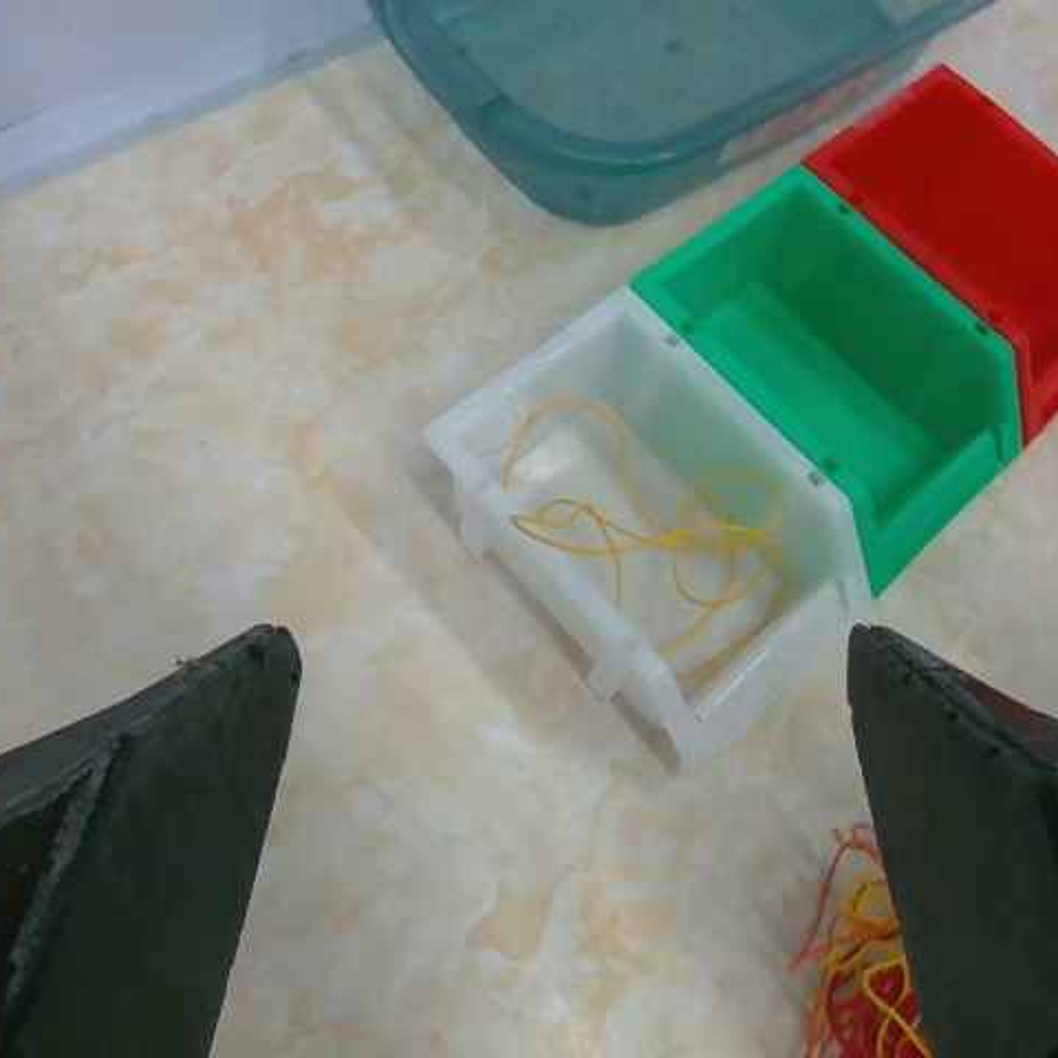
The breadth of the white bin seen at (613, 362) is about 12.4cm.
The span of the white bin seen at (613, 362) along its longest direction is 18.3cm.
